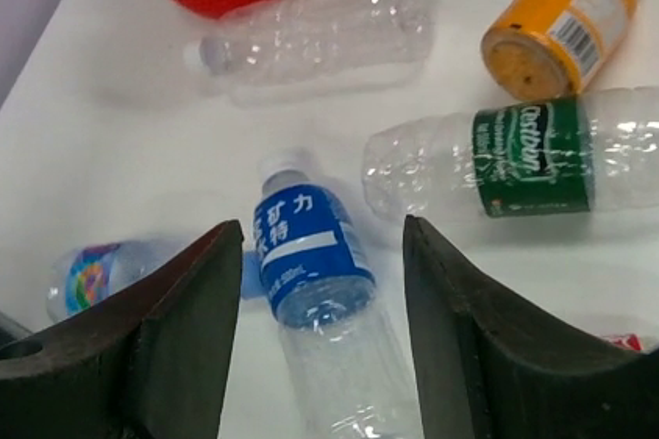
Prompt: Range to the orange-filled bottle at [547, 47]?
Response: Along the camera's viewing axis, the orange-filled bottle at [547, 47] is 32.4 cm out.

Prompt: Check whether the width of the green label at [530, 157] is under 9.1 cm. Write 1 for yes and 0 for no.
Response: 1

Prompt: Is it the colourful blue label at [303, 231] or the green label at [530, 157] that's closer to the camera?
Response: In the depth comparison of the colourful blue label at [303, 231] and the green label at [530, 157], the closer one is the green label.

